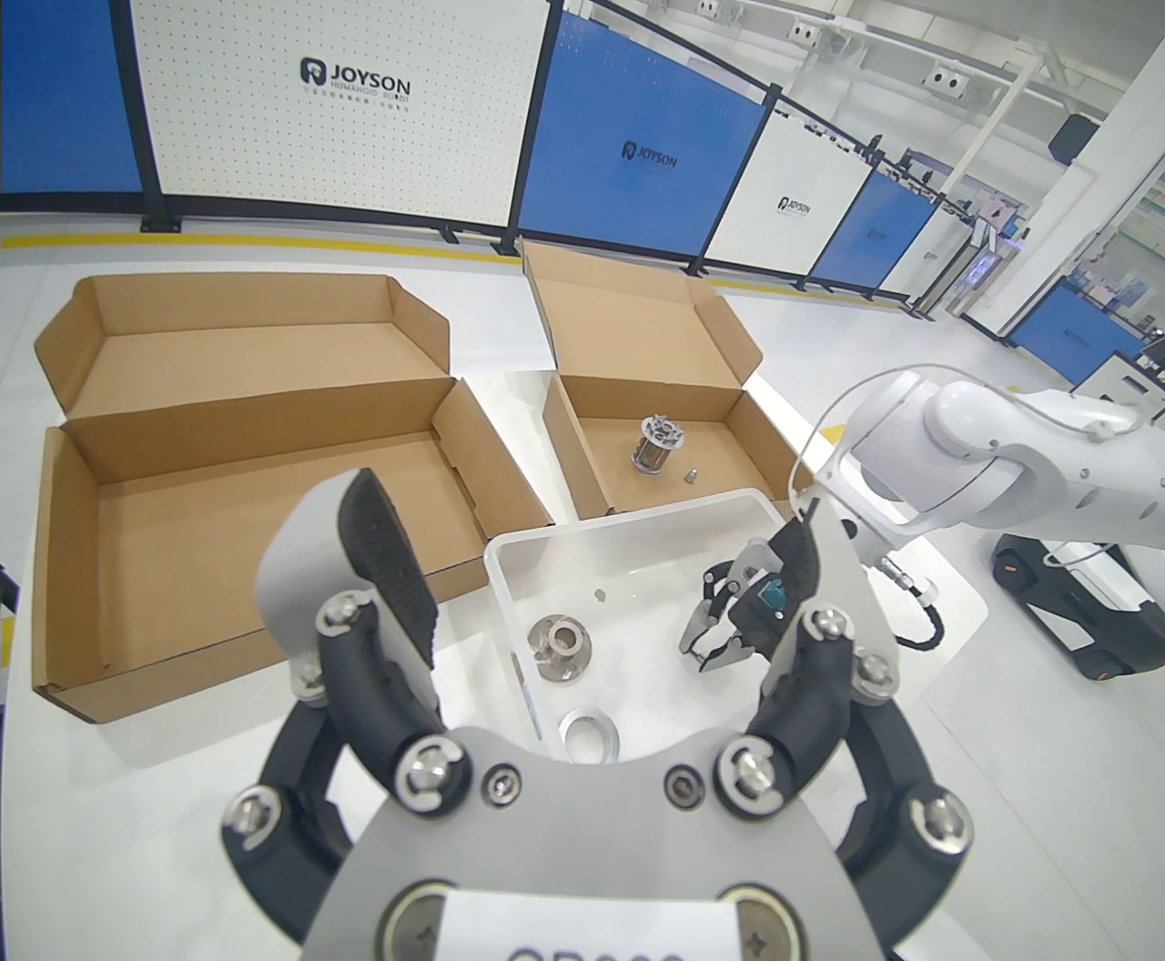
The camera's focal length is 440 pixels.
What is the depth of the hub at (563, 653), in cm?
37.0
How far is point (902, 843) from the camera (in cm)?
6.1
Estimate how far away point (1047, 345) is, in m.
3.550
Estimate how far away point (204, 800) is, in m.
0.256
